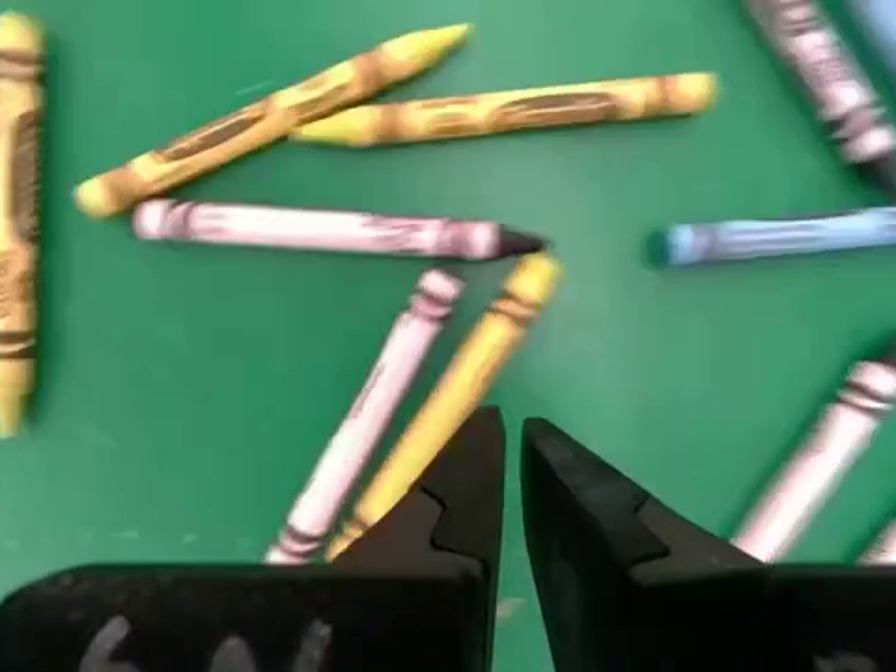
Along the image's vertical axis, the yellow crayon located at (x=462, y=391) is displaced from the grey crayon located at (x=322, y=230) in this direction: down.
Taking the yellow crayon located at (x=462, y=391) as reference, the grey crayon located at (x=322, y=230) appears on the left side in the photo.
